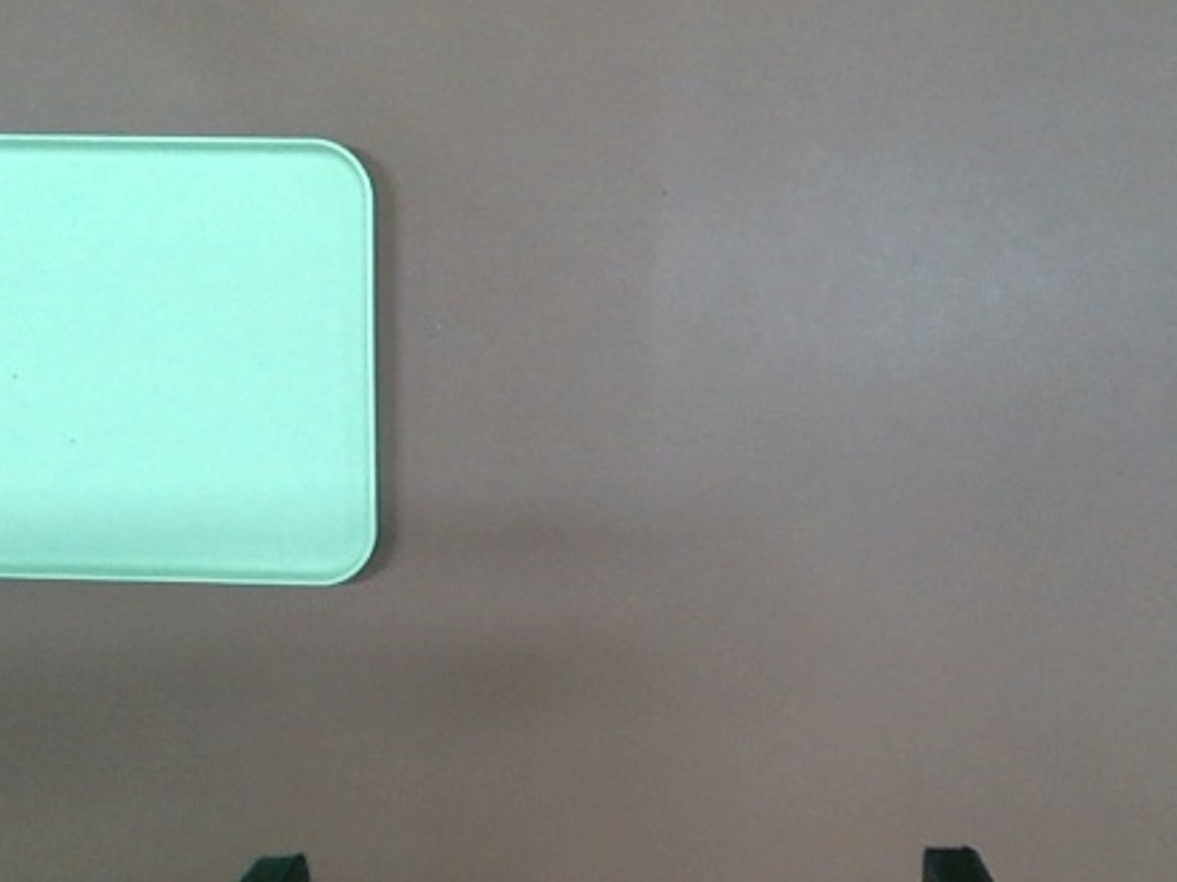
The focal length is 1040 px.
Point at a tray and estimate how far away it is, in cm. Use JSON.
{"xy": [100, 371], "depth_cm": 62.6}
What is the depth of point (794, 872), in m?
0.647
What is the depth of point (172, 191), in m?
0.616
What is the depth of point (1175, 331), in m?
0.608
